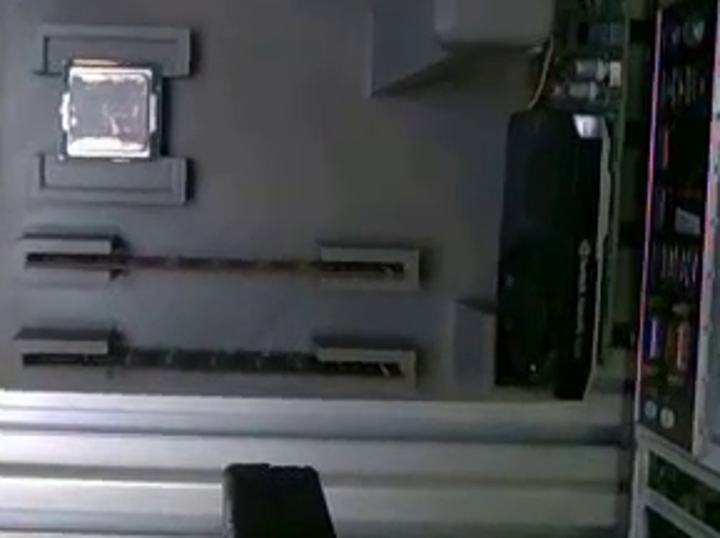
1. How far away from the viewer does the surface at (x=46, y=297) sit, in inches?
14 inches
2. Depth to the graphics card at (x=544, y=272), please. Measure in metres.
0.33 metres
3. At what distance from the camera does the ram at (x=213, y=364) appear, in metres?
0.37 metres
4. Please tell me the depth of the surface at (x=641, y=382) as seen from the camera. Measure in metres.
0.39 metres
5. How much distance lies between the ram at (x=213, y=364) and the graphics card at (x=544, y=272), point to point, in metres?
0.12 metres
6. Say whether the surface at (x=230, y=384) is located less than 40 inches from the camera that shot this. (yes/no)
yes
